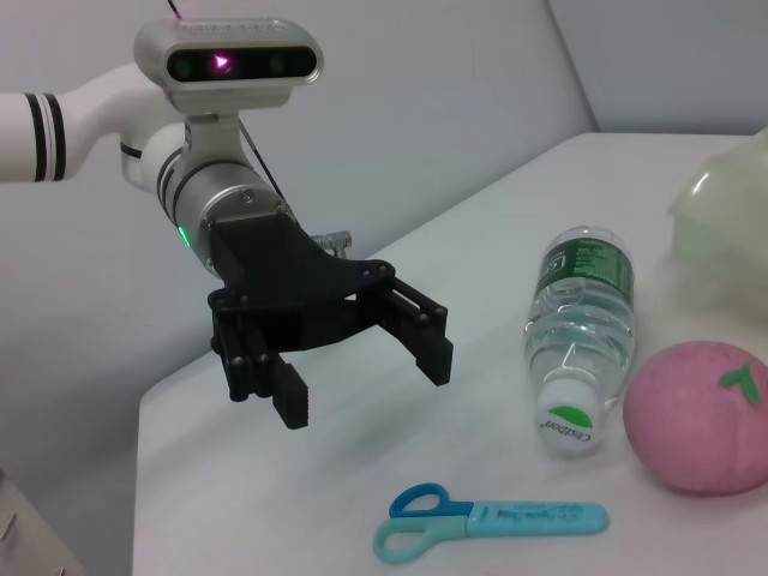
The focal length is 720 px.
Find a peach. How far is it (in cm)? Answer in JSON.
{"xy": [700, 415], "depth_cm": 29.4}
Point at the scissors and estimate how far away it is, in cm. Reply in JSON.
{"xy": [487, 521], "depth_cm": 35.2}
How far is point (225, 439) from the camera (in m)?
0.59
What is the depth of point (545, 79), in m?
0.86
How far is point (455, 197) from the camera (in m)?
0.87
